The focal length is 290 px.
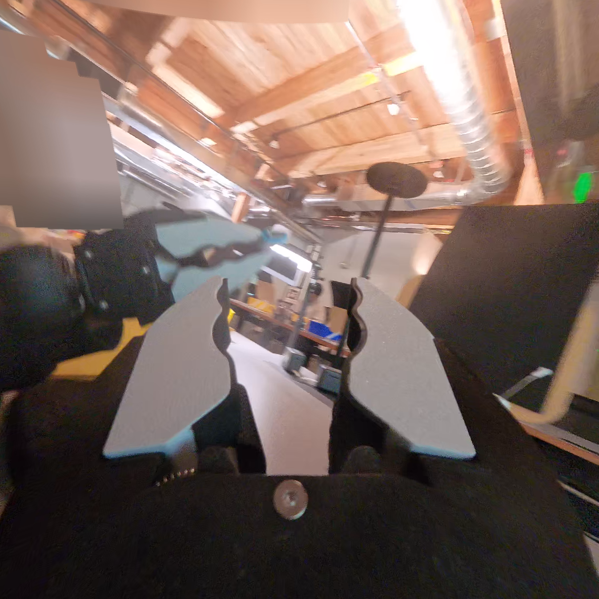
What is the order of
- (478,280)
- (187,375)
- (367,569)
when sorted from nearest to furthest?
(367,569) → (187,375) → (478,280)

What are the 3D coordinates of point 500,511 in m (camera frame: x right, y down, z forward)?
(0.035, 0.038, 0.054)

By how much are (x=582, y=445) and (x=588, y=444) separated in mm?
251

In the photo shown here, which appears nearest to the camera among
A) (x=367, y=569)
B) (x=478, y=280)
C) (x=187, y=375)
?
(x=367, y=569)

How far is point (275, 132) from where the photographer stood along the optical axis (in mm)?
4735

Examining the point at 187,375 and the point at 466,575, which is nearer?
the point at 466,575

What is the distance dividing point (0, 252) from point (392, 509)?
0.193m

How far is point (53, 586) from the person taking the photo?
0.039 m

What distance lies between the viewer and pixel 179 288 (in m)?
0.237

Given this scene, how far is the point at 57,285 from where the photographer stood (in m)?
0.149

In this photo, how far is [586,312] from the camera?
0.507 meters

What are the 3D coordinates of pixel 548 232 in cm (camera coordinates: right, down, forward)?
(50.4, -13.6, 61.4)

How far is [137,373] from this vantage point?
0.077 meters

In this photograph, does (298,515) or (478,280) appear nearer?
(298,515)

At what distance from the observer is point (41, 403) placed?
0.275 meters

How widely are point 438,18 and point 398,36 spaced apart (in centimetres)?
102.3

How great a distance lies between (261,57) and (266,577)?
4347 millimetres

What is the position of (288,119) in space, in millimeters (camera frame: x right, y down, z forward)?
(-184, -2649, 4278)

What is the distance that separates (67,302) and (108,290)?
7.5 cm

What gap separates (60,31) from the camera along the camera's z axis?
364.4 cm

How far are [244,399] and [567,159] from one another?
141.03 inches

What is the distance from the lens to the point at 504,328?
0.562m

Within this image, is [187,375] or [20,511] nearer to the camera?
[20,511]
